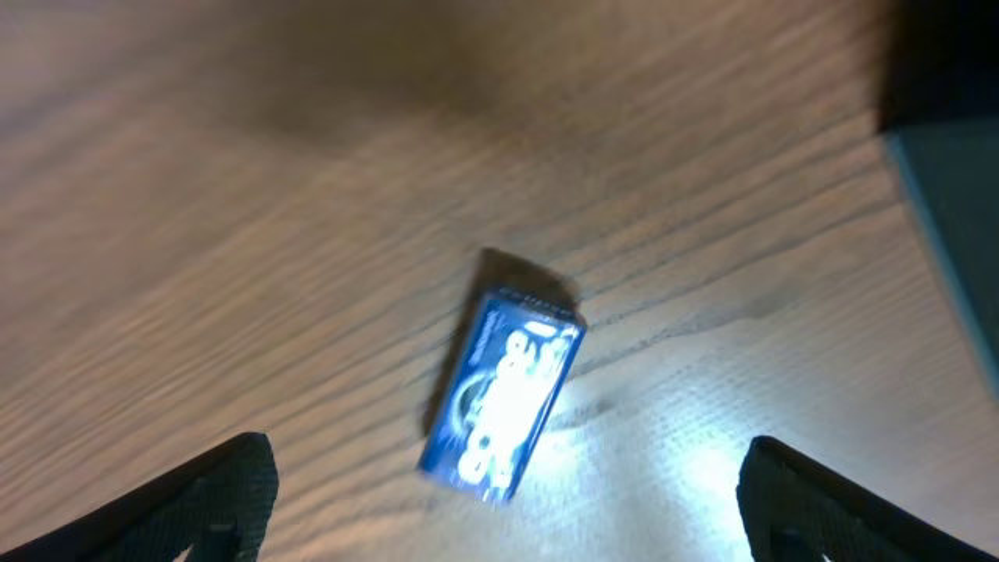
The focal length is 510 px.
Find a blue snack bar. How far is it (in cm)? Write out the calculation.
Position in the image: (525, 334)
Opposite edges: (452, 375), (547, 413)
Span in pixels = √((547 − 452)² + (413 − 375)²) = 102 px
Actual span ≈ 3.7 cm
Distance from the camera = focal length × actual span ÷ span in pixels = 510 × 3.7 ÷ 102 = 18.5 cm
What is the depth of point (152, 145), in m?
0.19
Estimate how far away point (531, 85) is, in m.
0.18
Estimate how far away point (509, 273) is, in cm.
19.9
